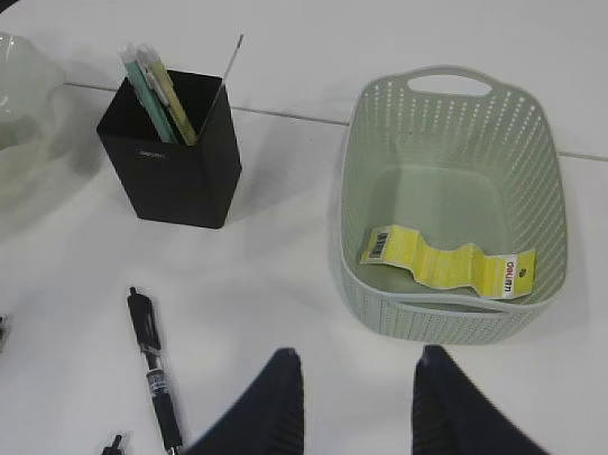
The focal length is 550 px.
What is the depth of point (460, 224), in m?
0.477
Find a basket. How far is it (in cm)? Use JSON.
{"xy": [460, 168], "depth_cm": 50.8}
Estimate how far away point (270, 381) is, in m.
0.099
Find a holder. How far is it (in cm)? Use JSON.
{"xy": [177, 184], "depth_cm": 42.0}
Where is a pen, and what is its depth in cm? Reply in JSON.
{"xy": [140, 305], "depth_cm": 41.6}
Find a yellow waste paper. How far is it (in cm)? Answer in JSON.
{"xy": [497, 277], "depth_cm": 43.7}
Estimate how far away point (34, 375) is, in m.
0.392
